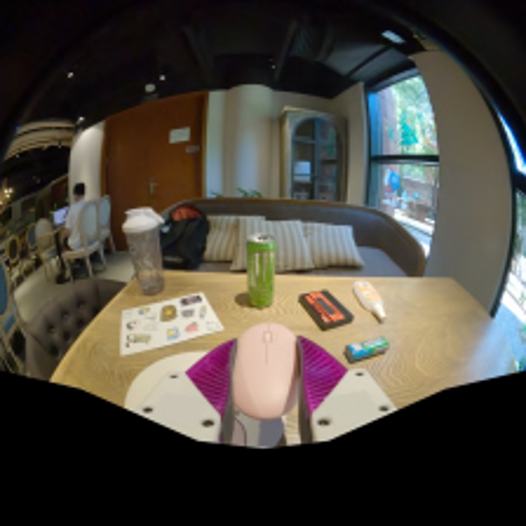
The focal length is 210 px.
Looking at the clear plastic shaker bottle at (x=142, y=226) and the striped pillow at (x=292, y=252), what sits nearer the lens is the clear plastic shaker bottle.
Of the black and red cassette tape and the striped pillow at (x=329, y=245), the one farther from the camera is the striped pillow.
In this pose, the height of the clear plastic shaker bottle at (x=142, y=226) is 20 centimeters.
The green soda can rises 15 centimeters from the tabletop.
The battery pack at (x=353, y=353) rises 2 centimeters from the tabletop.
